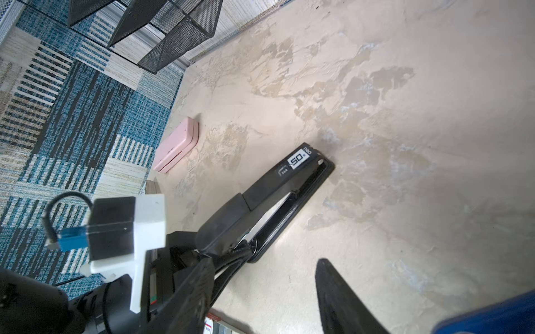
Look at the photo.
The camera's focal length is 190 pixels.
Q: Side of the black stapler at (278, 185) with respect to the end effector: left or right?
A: In this image, the black stapler at (278, 185) sits on the gripper's right.
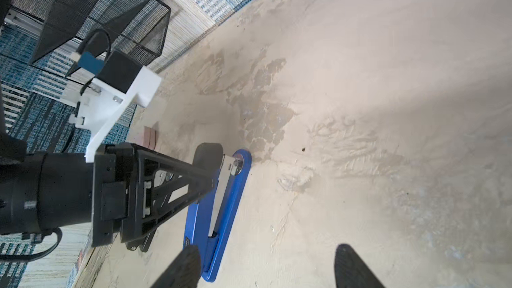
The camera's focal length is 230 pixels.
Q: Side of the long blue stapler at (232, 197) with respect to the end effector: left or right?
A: In this image, the long blue stapler at (232, 197) sits on the gripper's left.
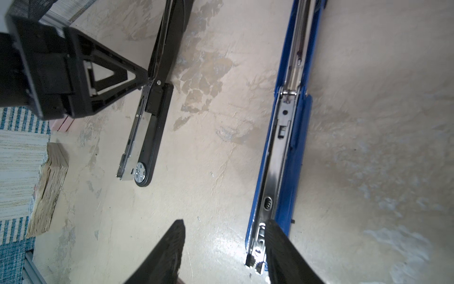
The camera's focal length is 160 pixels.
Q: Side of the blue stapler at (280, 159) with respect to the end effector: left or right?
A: In this image, the blue stapler at (280, 159) sits on the gripper's right.
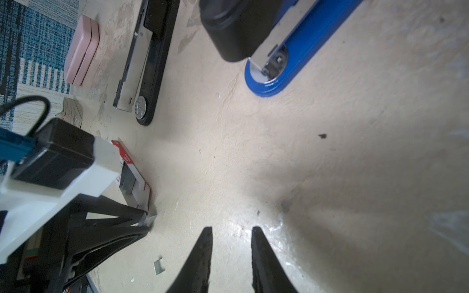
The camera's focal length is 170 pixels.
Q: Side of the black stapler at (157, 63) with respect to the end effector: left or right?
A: In this image, the black stapler at (157, 63) sits on the gripper's left.
